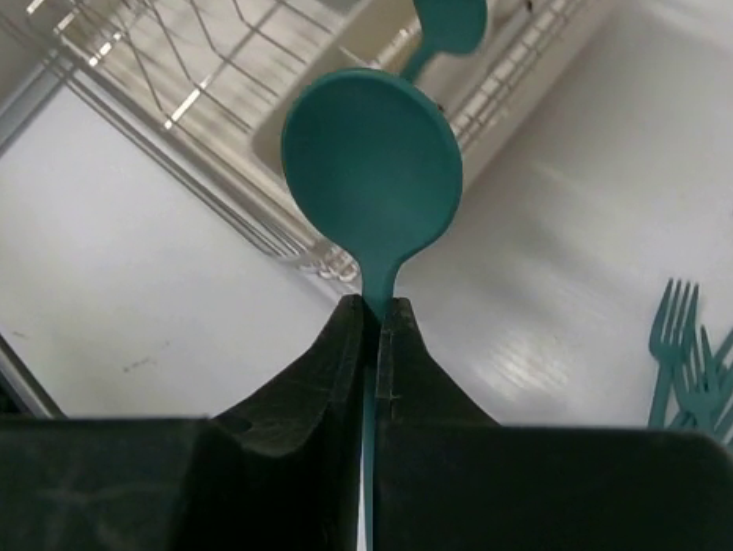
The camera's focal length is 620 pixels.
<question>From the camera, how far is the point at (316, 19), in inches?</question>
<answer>19.3 in</answer>
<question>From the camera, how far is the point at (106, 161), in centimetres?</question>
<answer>53.5 cm</answer>
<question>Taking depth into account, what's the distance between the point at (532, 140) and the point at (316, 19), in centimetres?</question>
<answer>20.5 cm</answer>
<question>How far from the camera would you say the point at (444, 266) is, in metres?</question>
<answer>0.413 m</answer>
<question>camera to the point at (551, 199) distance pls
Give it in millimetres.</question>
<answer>403 mm</answer>
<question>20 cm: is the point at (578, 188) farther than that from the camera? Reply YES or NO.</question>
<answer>YES</answer>
